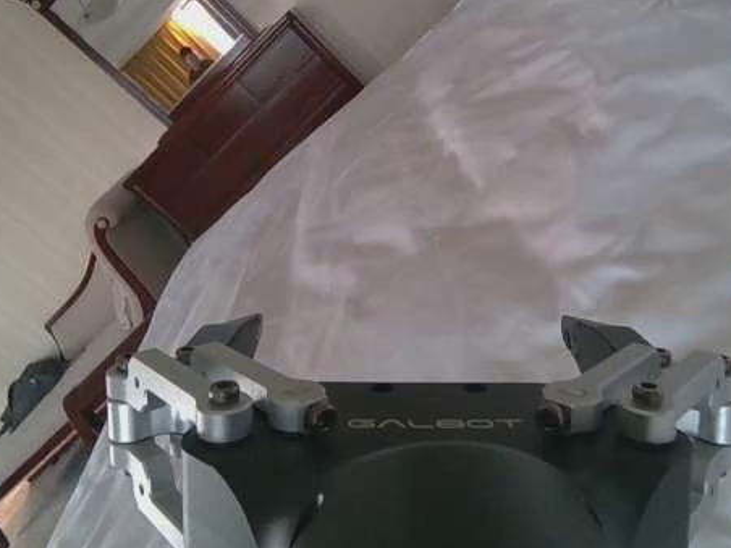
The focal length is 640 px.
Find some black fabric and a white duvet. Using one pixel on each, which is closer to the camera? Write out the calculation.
Black fabric: pixel (39, 379), depth ≈ 346.2 cm
White duvet: pixel (646, 133), depth ≈ 46.1 cm
Depths: 46.1 < 346.2
Closer: white duvet
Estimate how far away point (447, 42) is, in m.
1.193
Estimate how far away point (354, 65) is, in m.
3.424
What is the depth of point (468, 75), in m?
0.855
